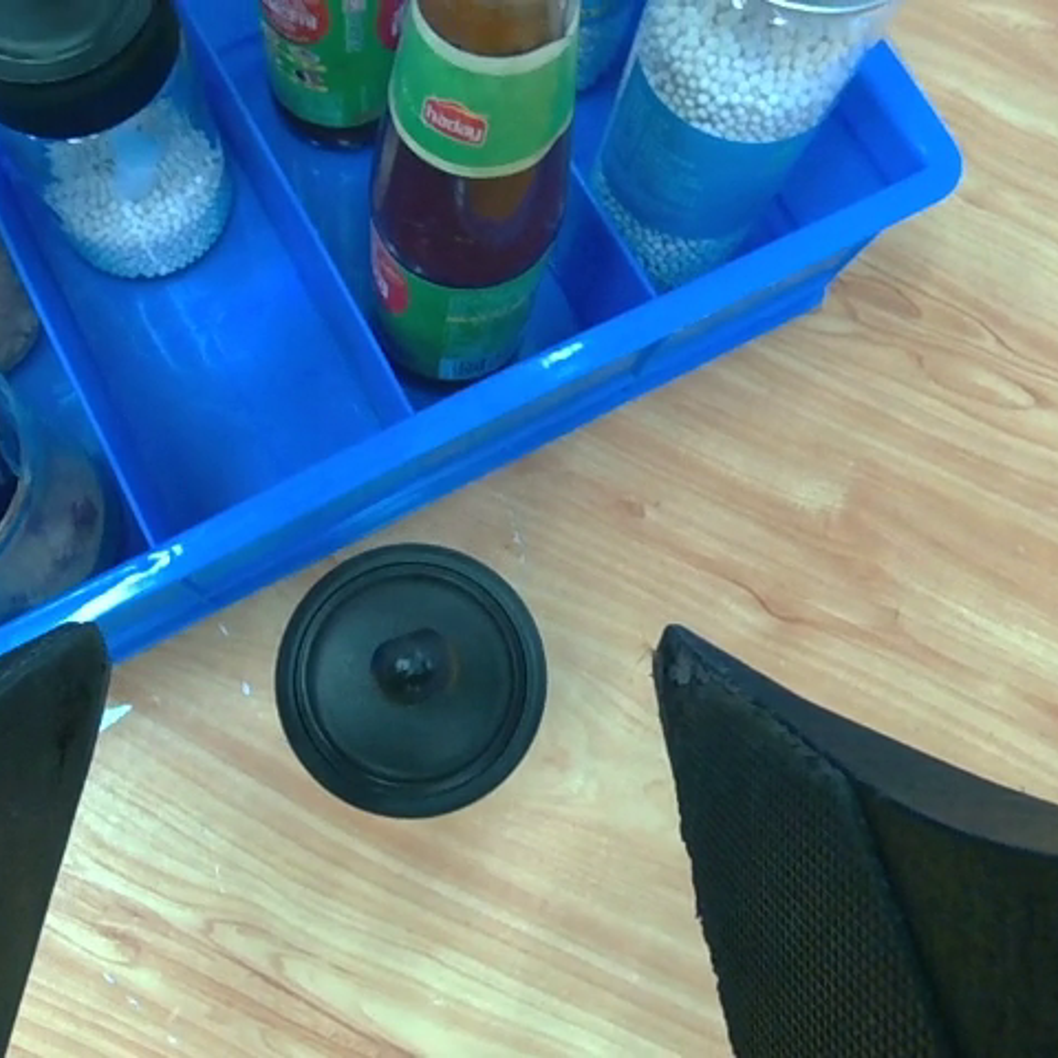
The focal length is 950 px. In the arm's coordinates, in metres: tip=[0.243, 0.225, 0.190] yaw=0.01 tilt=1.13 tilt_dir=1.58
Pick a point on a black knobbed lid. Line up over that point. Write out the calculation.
Black knobbed lid: pixel (413, 655)
Spot straight below the gripper: (375, 670)
Gap right in the image ≈ 0.008 m
Gap up in the image ≈ 0.002 m
Image right, in the arm's axes = (cos(yaw), sin(yaw)) = (cos(0.01), sin(0.01)) = (1.000, 0.010)
Image up, in the arm's axes = (-sin(yaw), cos(yaw)) = (-0.010, 1.000)
Move = gap right × image right + gap up × image up = 0.008 × (1.000, 0.010) + 0.002 × (-0.010, 1.000) = (0.008, 0.002) m
Goal = tip + move = (0.243, 0.225) + (0.008, 0.002) = (0.251, 0.227) m
Distance to move = √(0.008² + 0.002²) = 0.008 m
Lined up before the move (within 0.02 m)? 0.008 < 0.02, so yes
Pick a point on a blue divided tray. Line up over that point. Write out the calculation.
Blue divided tray: pixel (270, 446)
Spot straight below the gripper: (375, 670)
Gap right in the image ≈ -0.041 m
Gap up in the image ≈ 0.093 m
Image right, in the arm's axes = (cos(yaw), sin(yaw)) = (cos(0.01), sin(0.01)) = (1.000, 0.010)
Image up, in the arm's axes = (-sin(yaw), cos(yaw)) = (-0.010, 1.000)
Move = gap right × image right + gap up × image up = -0.041 × (1.000, 0.010) + 0.093 × (-0.010, 1.000) = (-0.042, 0.093) m
Goal = tip + move = (0.243, 0.225) + (-0.042, 0.093) = (0.201, 0.318) m
Distance to move = √((-0.042)² + 0.093²) = 0.102 m
Lined up before the move (within 0.02 m)? 0.102 ≥ 0.02, so no
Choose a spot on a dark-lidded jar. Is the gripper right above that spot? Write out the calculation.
Dark-lidded jar: pixel (76, 67)
Spot straight below the gripper: (375, 670)
Gap right in the image ≈ -0.078 m
Gap up in the image ≈ 0.155 m
Image right, in the arm's axes = (cos(yaw), sin(yaw)) = (cos(0.01), sin(0.01)) = (1.000, 0.010)
Image up, in the arm's axes = (-sin(yaw), cos(yaw)) = (-0.010, 1.000)
Move = gap right × image right + gap up × image up = -0.078 × (1.000, 0.010) + 0.155 × (-0.010, 1.000) = (-0.080, 0.154) m
Goal = tip + move = (0.243, 0.225) + (-0.080, 0.154) = (0.163, 0.379) m
Distance to move = √((-0.080)² + 0.154²) = 0.174 m
Lined up (within 0.02 m)? 0.174 ≥ 0.02, so no
